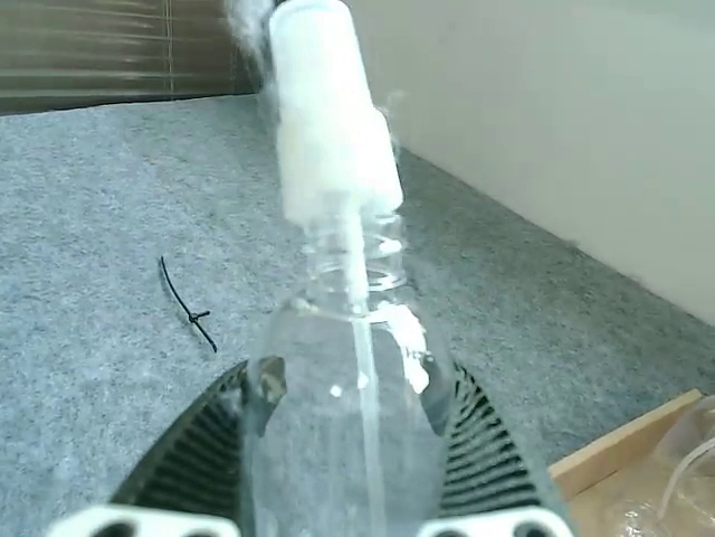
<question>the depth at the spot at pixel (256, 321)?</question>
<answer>0.333 meters</answer>
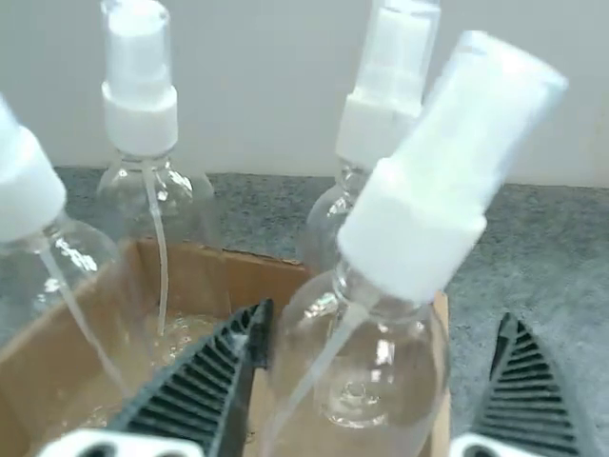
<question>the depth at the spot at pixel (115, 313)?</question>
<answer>0.128 meters</answer>
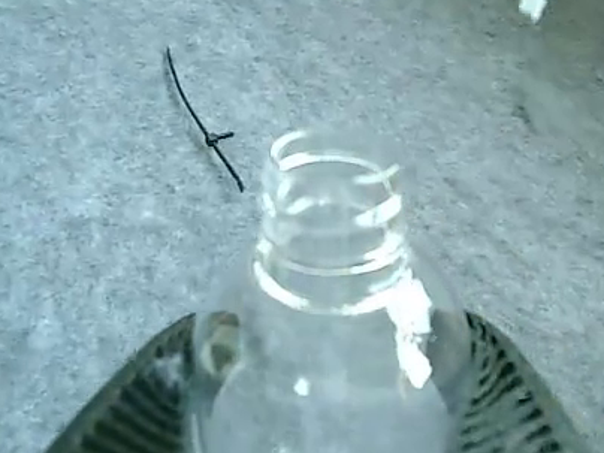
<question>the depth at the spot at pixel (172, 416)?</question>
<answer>0.100 meters</answer>
